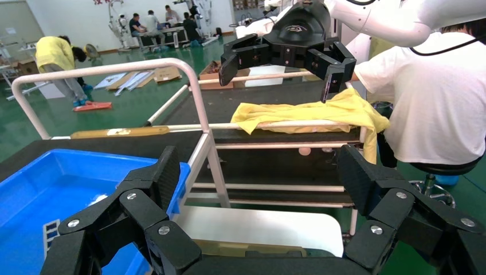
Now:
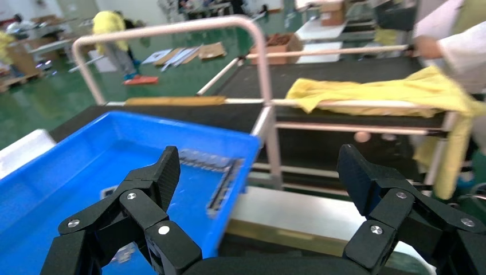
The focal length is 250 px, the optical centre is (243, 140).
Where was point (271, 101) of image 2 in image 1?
[211, 128]
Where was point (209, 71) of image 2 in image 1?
[167, 93]
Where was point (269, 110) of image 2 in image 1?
[206, 137]
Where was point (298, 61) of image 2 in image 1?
[245, 84]
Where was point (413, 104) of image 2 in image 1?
[334, 122]
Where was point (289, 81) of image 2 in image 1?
[235, 104]
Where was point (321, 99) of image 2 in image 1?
[260, 121]
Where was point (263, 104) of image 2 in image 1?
[203, 131]
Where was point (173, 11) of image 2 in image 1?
[126, 35]
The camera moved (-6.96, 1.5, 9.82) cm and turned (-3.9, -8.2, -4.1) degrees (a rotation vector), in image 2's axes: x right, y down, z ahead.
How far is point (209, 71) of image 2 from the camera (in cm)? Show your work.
Match in image 1: (167, 93)
Lens distortion: small
With the camera's turn undone = (167, 93) rotated by (3.9, 8.2, 4.1) degrees = (208, 73)
Parallax in y = 73 - 71 = 2 px, too small to triangulate
Depth by eye ≈ 439.2 cm
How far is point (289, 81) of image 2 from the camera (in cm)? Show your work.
Match in image 1: (235, 104)
Lens distortion: small
With the camera's turn undone = (235, 104) rotated by (3.9, 8.2, 4.1) degrees = (274, 87)
Parallax in x = 274 - 289 = -15 px
Pixels from centre = 274 - 243 = 31 px
Depth = (focal length × move right - pixels from centre × move ahead) / parallax = (250 × (-6.96) - 31 × 9.82) / (-15) = (-1740 - 304.42) / (-15) = -2044.42 / (-15) = 136.3 cm
